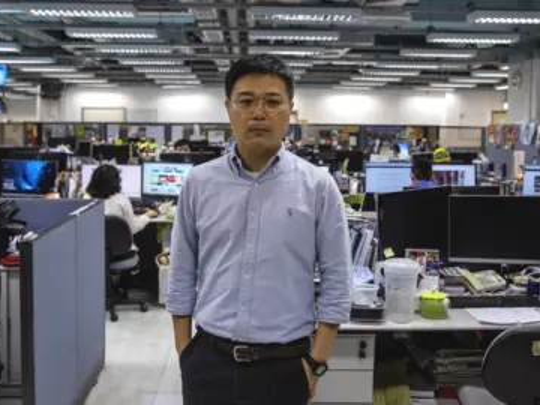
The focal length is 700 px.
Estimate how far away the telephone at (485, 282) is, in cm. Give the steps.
Opposite edges: (462, 280), (506, 282)
True size across the line of sight ≈ 21.4 cm
Apparent size = √((506 − 462)² + (282 − 280)²) = 44 px
Depth = focal length × true size / apparent size = 700 × 21.4 / 44 = 340.5 cm
